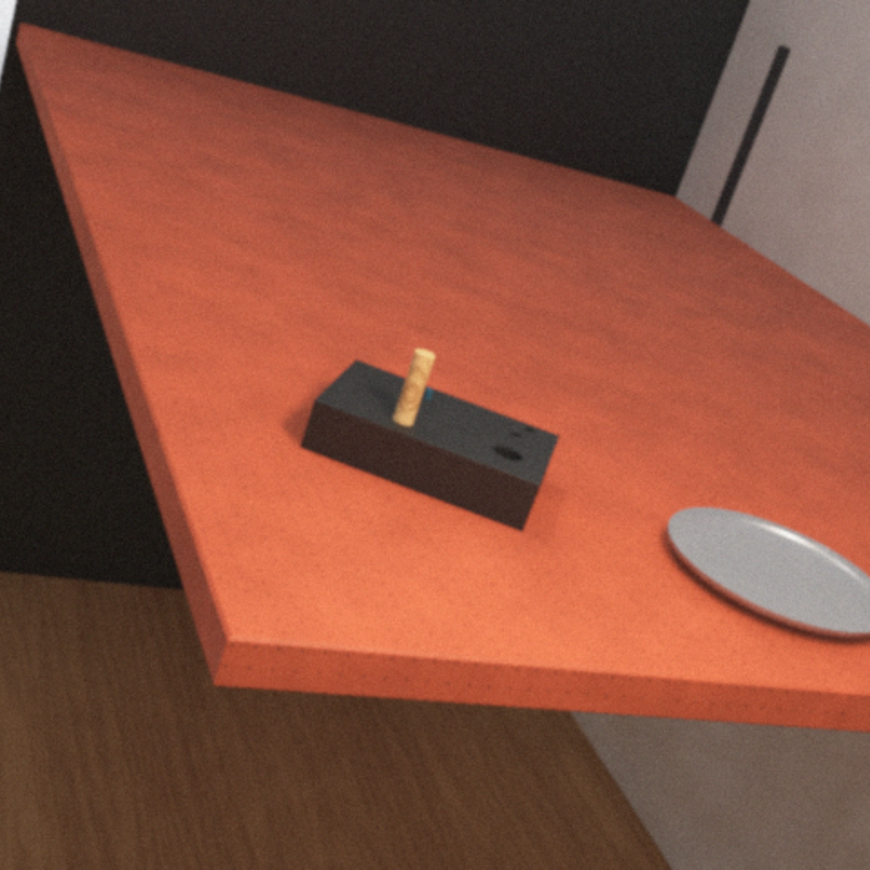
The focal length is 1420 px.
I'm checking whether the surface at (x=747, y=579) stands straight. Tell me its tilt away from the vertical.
90°
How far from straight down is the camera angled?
70°
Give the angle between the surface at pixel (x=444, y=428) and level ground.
0°
